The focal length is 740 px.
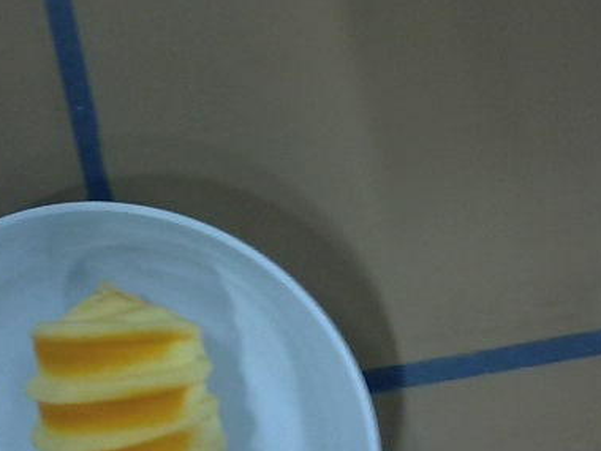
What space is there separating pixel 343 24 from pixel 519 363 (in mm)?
144

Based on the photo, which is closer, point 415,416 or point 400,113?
point 400,113

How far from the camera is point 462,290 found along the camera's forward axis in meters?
0.28

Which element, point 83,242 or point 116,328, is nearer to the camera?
point 116,328

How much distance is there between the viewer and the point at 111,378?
0.25 metres

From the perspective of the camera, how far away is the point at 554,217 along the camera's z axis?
0.891 feet

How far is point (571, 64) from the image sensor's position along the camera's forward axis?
0.26 m

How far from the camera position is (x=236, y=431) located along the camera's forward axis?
293 mm

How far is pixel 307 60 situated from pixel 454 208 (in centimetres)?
7.7

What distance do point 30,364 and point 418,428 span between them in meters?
0.15

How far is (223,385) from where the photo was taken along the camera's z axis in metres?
0.29

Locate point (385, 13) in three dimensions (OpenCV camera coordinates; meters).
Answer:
(0.030, -0.076, 0.263)

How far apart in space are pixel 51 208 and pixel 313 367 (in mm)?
111

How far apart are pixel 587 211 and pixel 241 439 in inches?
6.27

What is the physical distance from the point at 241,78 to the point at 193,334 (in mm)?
94

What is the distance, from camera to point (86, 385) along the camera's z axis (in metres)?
0.25

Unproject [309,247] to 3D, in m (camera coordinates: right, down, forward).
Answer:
(0.003, 0.008, 0.279)

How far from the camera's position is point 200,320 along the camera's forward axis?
28.5cm

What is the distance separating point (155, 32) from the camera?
0.27 meters

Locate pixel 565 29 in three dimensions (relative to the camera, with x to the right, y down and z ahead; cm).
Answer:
(9.4, -7.0, 26.0)

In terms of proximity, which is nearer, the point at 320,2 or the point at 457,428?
the point at 320,2
